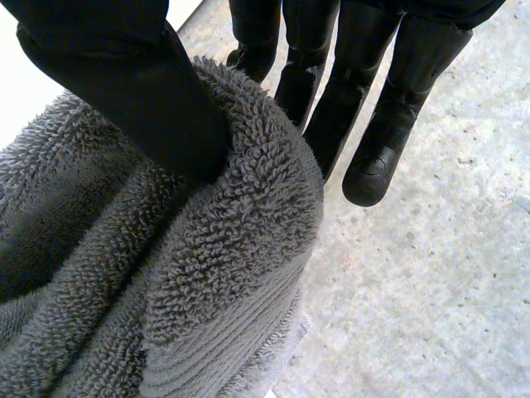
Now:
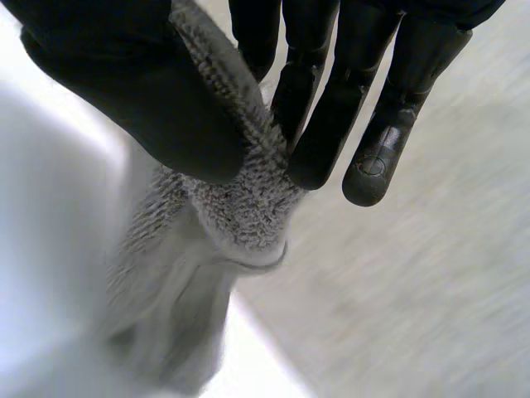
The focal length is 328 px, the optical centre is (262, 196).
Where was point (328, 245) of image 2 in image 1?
[376, 342]
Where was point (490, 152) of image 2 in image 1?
[528, 244]
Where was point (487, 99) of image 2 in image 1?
[515, 193]
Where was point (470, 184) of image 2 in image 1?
[513, 277]
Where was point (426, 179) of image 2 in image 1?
[466, 273]
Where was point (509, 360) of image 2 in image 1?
out of view
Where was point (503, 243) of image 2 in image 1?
out of view
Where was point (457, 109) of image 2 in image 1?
[486, 204]
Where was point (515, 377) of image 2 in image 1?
out of view
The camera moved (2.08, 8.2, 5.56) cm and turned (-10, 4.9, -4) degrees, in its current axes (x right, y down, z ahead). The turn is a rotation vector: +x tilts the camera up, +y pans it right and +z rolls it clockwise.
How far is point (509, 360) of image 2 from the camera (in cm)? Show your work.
Match in image 1: out of view, so can't triangulate
Depth by eye ≈ 50.8 cm
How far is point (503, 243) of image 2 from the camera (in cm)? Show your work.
Match in image 1: out of view, so can't triangulate
Depth by eye ≈ 51.5 cm
